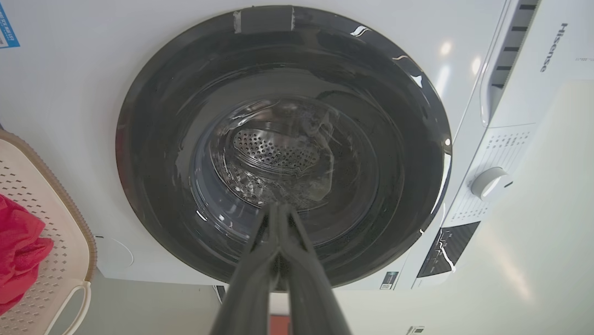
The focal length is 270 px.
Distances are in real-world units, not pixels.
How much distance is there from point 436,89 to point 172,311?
43.92 inches

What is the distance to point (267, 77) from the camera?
0.328 meters

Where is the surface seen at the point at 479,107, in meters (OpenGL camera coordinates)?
(0.241, 0.079, -0.364)

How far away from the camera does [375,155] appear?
40.5cm

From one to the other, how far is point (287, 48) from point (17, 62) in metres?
0.381

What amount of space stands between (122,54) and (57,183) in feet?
0.747

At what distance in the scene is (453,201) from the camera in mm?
464

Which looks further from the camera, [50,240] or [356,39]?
[50,240]

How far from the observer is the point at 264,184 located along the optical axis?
499 millimetres

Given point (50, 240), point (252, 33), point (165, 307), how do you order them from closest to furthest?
1. point (252, 33)
2. point (50, 240)
3. point (165, 307)

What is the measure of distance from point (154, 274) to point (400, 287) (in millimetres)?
584

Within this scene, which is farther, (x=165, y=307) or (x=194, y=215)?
(x=165, y=307)

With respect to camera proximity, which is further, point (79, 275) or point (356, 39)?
point (79, 275)

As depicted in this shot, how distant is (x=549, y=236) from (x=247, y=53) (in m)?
0.801

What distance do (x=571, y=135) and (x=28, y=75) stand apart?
87.3cm

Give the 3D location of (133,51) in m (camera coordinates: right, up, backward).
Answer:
(-0.206, 0.147, -0.323)

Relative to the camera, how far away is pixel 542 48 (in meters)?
0.319

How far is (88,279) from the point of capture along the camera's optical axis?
0.427 meters

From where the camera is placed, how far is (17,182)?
0.358 metres

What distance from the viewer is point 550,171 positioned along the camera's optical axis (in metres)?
0.521

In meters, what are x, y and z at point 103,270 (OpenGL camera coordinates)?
(-0.490, -0.259, -0.633)

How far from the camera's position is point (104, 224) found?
0.529 m

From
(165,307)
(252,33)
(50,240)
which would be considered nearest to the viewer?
(252,33)
